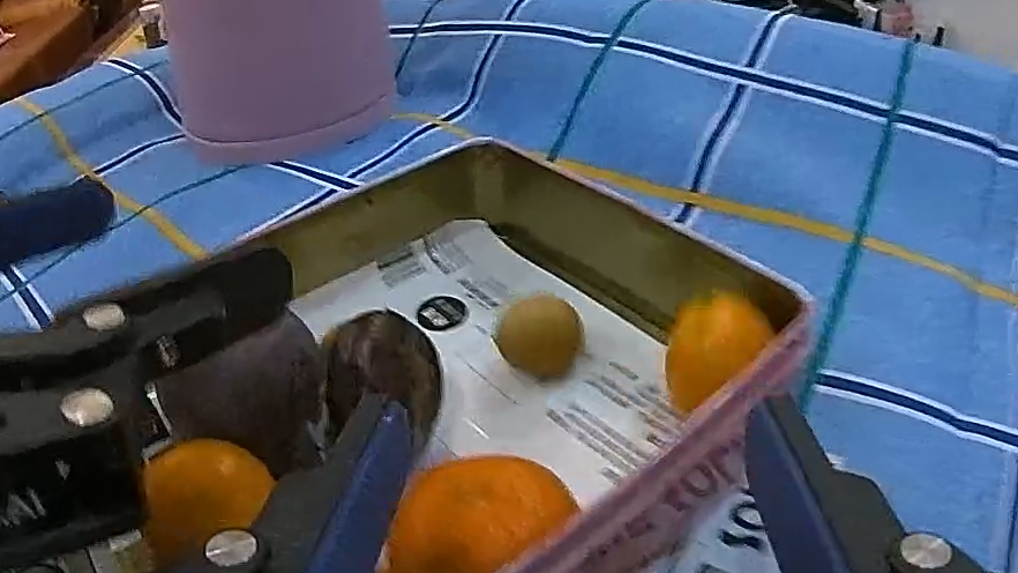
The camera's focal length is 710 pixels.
**Edge to edge, how wide is the small brown fruit @ (541, 328) (cm)? No need to be exact. Reply in plain English.**
Somewhere near 3 centimetres.

**Of the small brown fruit @ (541, 328) and the orange fruit @ (471, 516), which sits deeper in the scene? Reply in plain English.**
The farther one is the small brown fruit.

**How far is the orange fruit @ (471, 516) from the small brown fruit @ (541, 328) (cm)? No need to be exact. Reply in plain English.**
~9 centimetres

